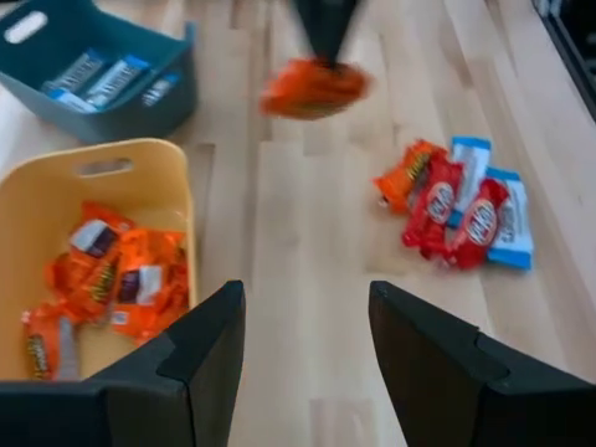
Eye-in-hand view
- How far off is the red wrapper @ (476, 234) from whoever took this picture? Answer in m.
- 0.302 m
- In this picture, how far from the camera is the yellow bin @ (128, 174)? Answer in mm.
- 323 mm
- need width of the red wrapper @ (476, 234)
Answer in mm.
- 27 mm
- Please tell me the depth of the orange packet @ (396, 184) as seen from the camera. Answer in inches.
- 13.2 in
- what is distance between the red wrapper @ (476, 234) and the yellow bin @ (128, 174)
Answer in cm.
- 27.4 cm
